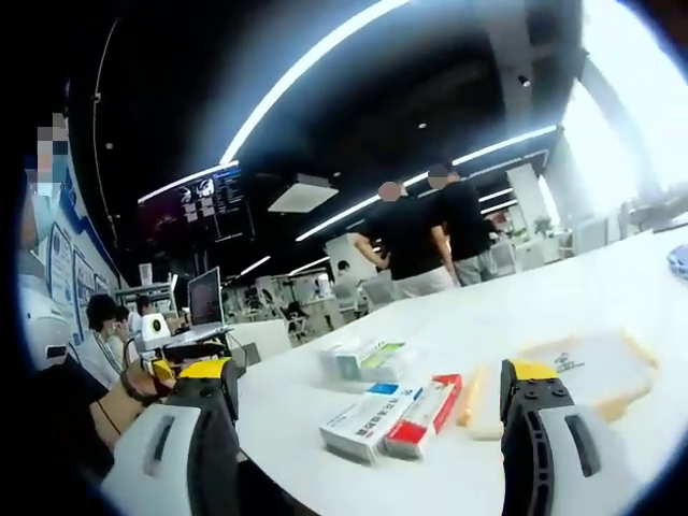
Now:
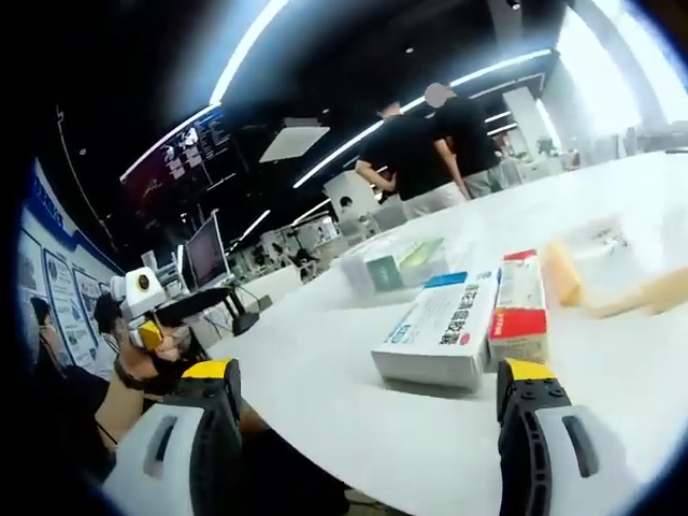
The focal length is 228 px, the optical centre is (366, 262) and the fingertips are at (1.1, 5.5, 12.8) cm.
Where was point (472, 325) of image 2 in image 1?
[378, 427]
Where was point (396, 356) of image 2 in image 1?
[331, 434]
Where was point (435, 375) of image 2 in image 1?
[353, 451]
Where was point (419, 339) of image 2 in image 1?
[346, 427]
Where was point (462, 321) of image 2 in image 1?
[374, 424]
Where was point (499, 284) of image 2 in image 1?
[414, 401]
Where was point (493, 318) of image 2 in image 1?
[394, 426]
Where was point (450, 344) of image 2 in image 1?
[360, 436]
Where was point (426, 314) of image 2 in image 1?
[359, 412]
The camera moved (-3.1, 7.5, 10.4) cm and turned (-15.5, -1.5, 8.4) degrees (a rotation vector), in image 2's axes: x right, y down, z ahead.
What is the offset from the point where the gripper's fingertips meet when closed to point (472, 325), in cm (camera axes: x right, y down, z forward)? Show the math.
In image 1: (378, 427)
Lens distortion: noticeable, but triangulation still works here
Without the rotation = (378, 427) rotated by (15.5, 1.5, -8.4) degrees = (399, 344)
Shift in x = 399 - 472 = -73 px
Pixels from centre = 399 - 366 = 33 px
Depth = (focal length * move right - pixels from centre * move ahead) / shift = (228 * (-3.1) - 33 * 10.4) / (-73) = (-706.8 - 343.2) / (-73) = -1050 / (-73) = 14.4 cm
Right of the camera ~ 7.4 cm
Down from the camera ~ 4.4 cm
From the fingertips = (right, down, depth) - fingertips = (7.4, 4.4, 14.4) - (1.1, 5.5, 12.8) = (6.3, -1.1, 1.6) cm
Between the fingers? no
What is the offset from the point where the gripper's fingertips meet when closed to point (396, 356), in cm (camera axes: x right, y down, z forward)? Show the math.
In image 1: (331, 434)
Lens distortion: too large to triangulate
Estimated depth ~ 15.2 cm
Right of the camera ~ 2.1 cm
Down from the camera ~ 6.7 cm
From the fingertips = (right, down, depth) - fingertips = (2.1, 6.7, 15.2) - (1.1, 5.5, 12.8) = (1.0, 1.2, 2.4) cm
Between the fingers? no
